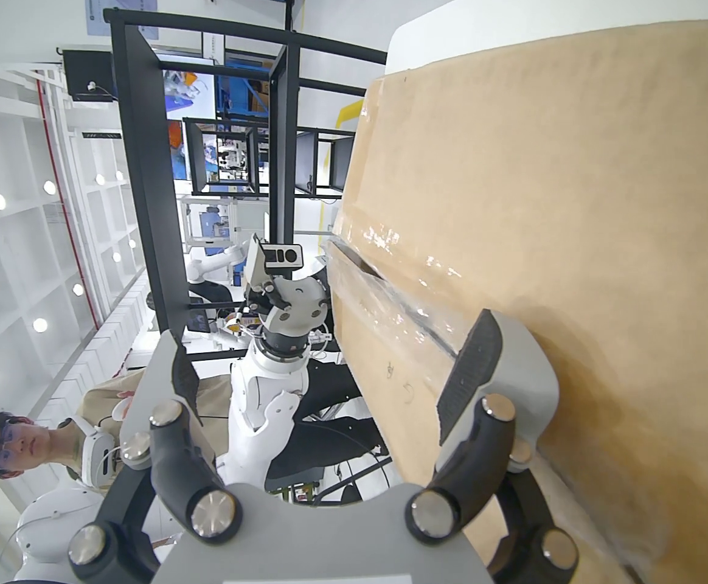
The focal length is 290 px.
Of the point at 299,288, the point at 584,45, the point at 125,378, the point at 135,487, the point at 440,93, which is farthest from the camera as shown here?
the point at 125,378

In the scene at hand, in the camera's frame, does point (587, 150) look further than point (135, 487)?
Yes

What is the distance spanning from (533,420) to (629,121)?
0.085 metres

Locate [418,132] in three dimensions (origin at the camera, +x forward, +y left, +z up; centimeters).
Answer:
(15.8, -3.3, 8.3)

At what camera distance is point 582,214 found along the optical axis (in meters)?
0.091

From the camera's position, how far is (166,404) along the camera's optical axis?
0.252 ft

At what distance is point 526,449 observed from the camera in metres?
0.073

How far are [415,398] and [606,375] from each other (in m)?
0.107

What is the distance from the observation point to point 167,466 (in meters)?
0.064

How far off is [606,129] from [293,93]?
2.394 ft

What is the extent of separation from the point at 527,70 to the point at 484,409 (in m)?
0.112

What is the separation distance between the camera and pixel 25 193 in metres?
3.588

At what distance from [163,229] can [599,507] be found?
2.795 ft

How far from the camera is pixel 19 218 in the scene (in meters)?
3.533

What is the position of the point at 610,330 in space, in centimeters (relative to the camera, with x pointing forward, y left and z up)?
(8.4, -7.2, -1.1)

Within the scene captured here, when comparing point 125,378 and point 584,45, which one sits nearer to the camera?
point 584,45

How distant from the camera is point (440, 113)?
0.141 metres

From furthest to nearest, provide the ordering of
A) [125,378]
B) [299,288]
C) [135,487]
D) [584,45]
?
[125,378] > [299,288] > [584,45] > [135,487]

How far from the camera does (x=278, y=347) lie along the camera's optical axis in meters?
0.350

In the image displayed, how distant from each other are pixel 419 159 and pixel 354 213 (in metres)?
0.097

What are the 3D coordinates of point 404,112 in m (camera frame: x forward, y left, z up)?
(0.178, -0.029, 0.106)

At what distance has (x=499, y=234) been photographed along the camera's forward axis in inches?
4.43

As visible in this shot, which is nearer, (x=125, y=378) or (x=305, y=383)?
(x=305, y=383)
